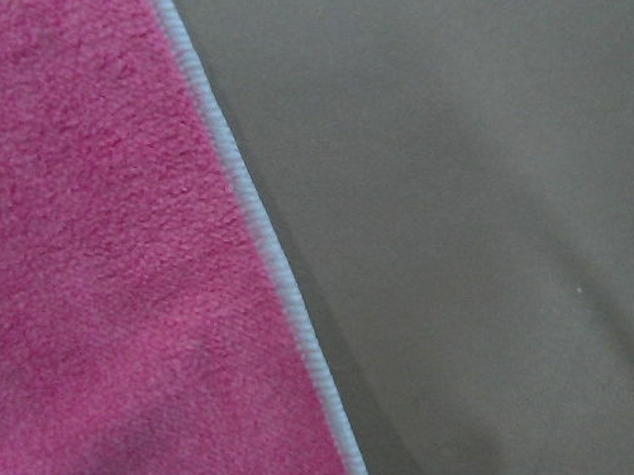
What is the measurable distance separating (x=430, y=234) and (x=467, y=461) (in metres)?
0.064

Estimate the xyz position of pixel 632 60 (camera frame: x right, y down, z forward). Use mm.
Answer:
(85, -48, 162)

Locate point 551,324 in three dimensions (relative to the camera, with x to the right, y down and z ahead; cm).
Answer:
(6.4, 2.4, 16.2)

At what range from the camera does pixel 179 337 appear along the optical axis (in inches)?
6.31

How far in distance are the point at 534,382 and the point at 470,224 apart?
0.155ft

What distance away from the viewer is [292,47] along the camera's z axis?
0.164 meters

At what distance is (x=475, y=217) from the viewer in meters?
0.163

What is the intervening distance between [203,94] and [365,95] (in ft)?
0.147

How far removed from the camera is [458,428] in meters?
0.163

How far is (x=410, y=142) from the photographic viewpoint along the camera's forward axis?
0.163 m

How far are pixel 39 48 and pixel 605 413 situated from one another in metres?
0.186

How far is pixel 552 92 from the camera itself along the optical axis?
0.162 meters

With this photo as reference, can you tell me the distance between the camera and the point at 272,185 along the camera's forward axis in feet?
0.539

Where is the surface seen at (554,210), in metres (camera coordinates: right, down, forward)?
(0.065, -0.007, 0.162)

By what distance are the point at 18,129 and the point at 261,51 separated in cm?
7.1

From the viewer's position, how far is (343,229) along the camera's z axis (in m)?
0.164

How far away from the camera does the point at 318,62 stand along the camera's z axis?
164mm

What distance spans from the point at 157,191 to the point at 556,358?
119 mm
